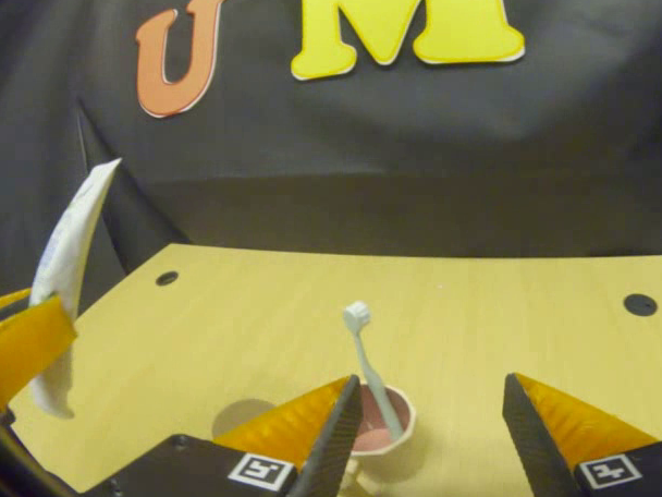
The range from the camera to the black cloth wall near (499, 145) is 0.427 meters.
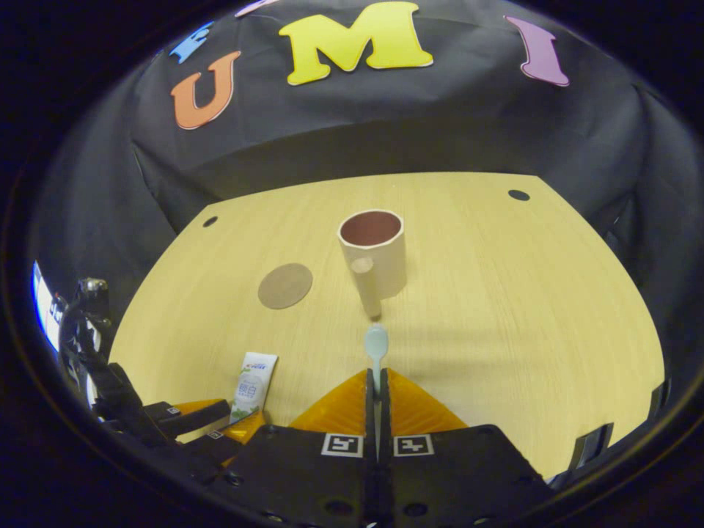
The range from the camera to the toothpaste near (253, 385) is 0.222 meters.
